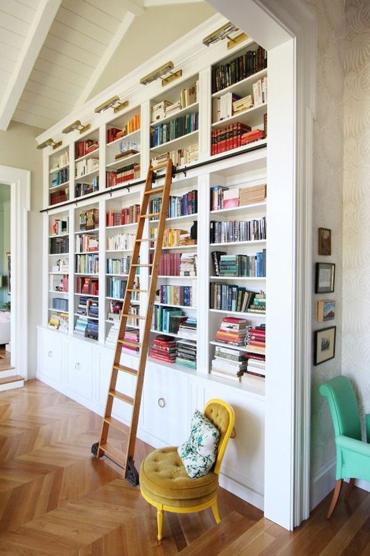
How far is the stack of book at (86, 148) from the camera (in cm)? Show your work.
Edges: (74, 151), (98, 142)
Actual span ~ 31.4 cm
Apparent span = sqrt((98 - 74)**2 + (151 - 142)**2) = 26 px
Focal length ~ 350 px
Depth = focal length * actual span / apparent span = 350 * 31.4 / 26 = 422.7 cm
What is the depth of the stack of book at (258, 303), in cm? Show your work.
Edges: (257, 292), (257, 312)
Actual span ~ 15.1 cm
Apparent span = 312 - 292 = 20 px
Depth = focal length * actual span / apparent span = 350 * 15.1 / 20 = 264.2 cm
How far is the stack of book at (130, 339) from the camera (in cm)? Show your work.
Edges: (131, 328), (131, 352)
Actual span ~ 24.6 cm
Apparent span = 352 - 328 = 24 px
Depth = focal length * actual span / apparent span = 350 * 24.6 / 24 = 358.8 cm
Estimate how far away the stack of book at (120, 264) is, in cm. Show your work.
Edges: (106, 265), (130, 265)
Actual span ~ 26.2 cm
Apparent span = 130 - 106 = 24 px
Depth = focal length * actual span / apparent span = 350 * 26.2 / 24 = 382.1 cm
